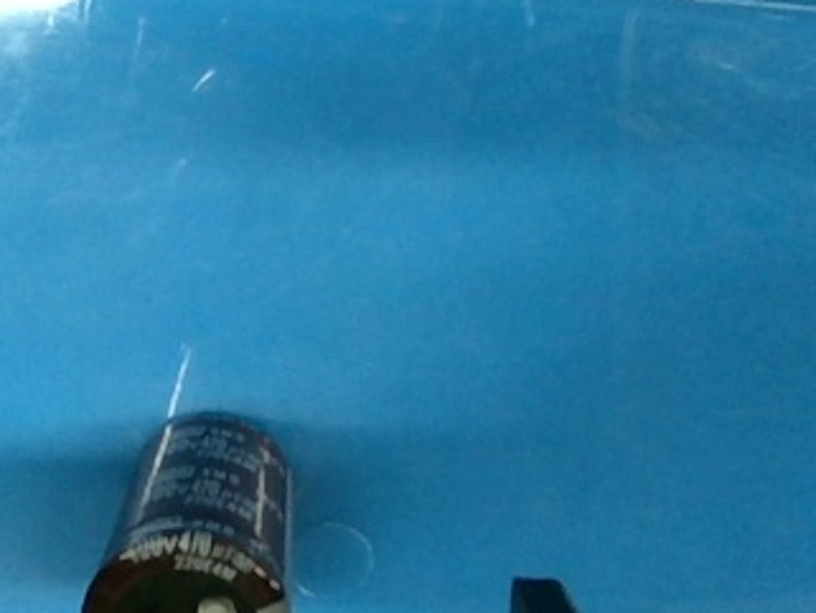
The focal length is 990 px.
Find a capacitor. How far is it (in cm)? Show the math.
Location: (186, 609)
Opposite edges: (102, 565), (283, 565)
Apparent size = 283 − 102 = 181 px
Actual size ≈ 2.6 cm
Depth = focal length × actual size ÷ apparent size = 990 × 2.6 ÷ 181 = 14.2 cm
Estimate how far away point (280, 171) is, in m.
0.171
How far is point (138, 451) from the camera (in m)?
0.184
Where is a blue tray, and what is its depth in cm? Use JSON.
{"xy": [588, 158], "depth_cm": 17.0}
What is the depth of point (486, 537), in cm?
18.9
